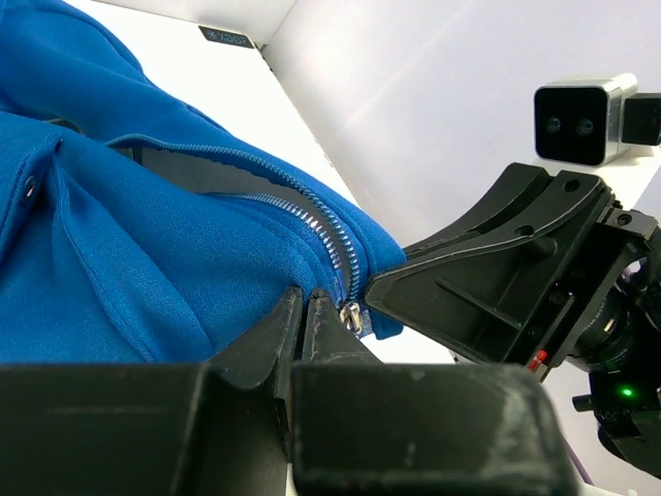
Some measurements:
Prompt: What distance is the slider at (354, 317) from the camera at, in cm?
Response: The slider at (354, 317) sits about 16.4 centimeters away.

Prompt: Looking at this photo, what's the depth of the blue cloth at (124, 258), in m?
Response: Roughly 0.152 meters from the viewpoint.

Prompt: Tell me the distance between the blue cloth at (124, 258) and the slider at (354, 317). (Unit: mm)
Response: Looks like 92 millimeters.

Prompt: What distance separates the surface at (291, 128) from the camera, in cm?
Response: It's about 69.4 centimeters away.

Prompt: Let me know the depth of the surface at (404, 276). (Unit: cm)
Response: 16.7 centimeters or so.

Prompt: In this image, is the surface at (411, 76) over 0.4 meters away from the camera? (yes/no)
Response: Yes

